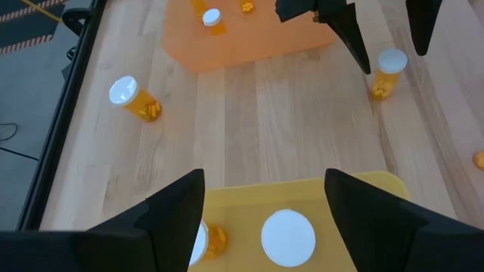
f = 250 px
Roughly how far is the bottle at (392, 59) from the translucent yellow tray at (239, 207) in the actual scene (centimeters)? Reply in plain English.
The direct distance between the bottle at (392, 59) and the translucent yellow tray at (239, 207) works out to 22.8 centimeters.
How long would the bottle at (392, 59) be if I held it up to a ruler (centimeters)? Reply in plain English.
A ruler laid along the bottle at (392, 59) would read about 6.2 centimeters.
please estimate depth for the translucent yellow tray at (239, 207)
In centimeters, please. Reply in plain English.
The distance from the camera to the translucent yellow tray at (239, 207) is 29.2 centimeters.
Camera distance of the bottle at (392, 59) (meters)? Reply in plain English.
The estimated depth of the bottle at (392, 59) from the camera is 0.242 meters.
